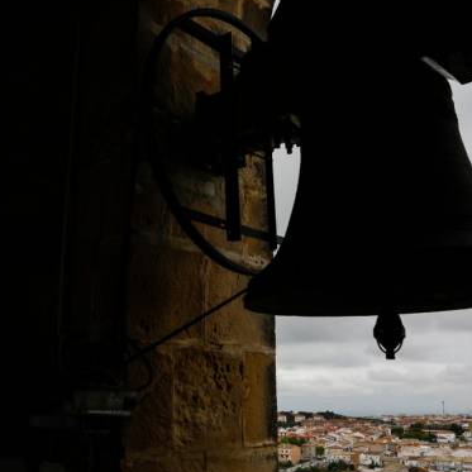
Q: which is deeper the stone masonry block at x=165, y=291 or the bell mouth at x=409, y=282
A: stone masonry block
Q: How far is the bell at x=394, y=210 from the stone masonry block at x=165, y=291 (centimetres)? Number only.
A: 102.3
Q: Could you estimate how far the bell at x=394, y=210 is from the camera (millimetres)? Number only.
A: 2060
